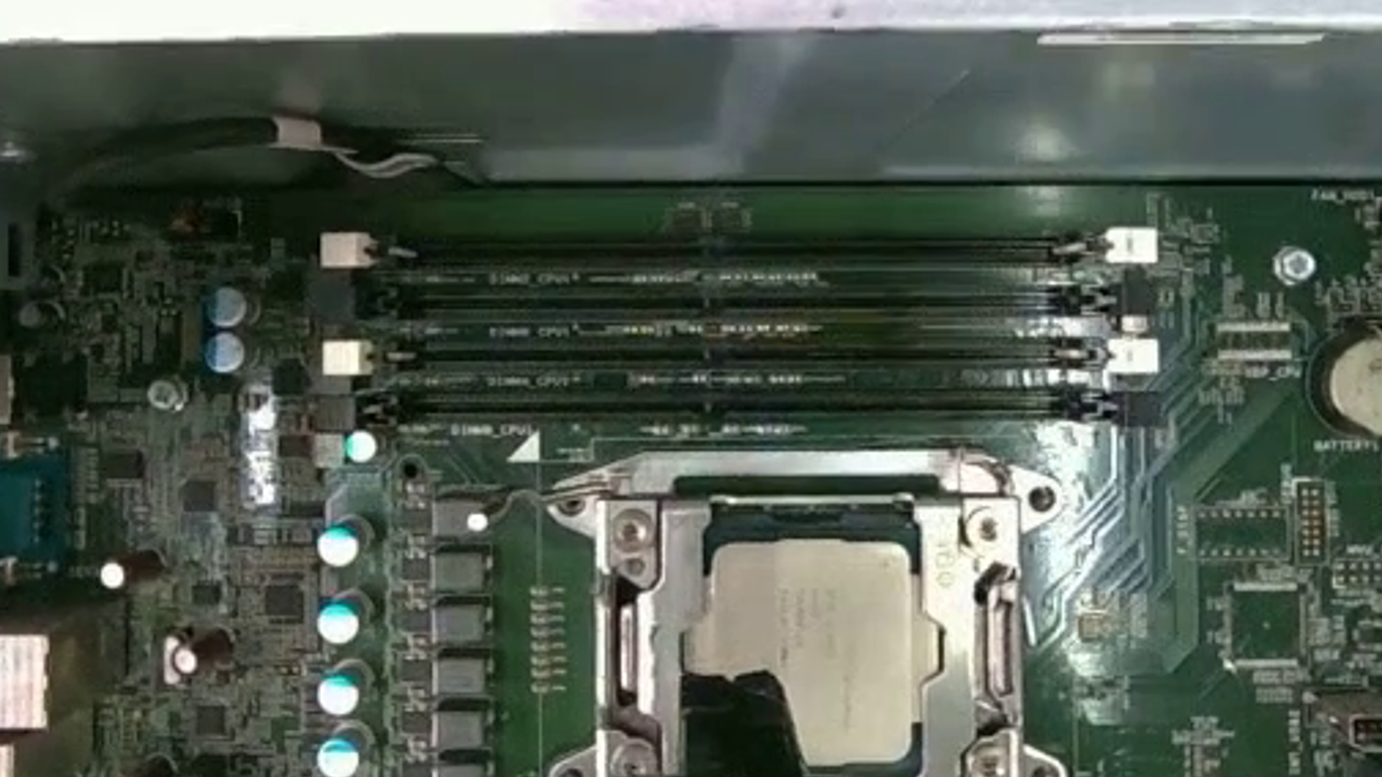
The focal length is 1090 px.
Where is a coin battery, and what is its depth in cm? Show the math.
Location: (1366, 381)
Opposite edges: (1373, 329), (1373, 436)
Apparent size = 436 - 329 = 107 px
Actual size ≈ 2.1 cm
Depth = focal length · actual size / apparent size = 1090 · 2.1 / 107 = 21.4 cm
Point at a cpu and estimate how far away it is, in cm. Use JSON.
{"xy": [825, 616], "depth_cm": 20.7}
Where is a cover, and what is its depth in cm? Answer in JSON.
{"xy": [625, 586], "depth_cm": 21.3}
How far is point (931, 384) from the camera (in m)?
0.21
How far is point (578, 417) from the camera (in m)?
0.21
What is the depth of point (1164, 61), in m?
0.12
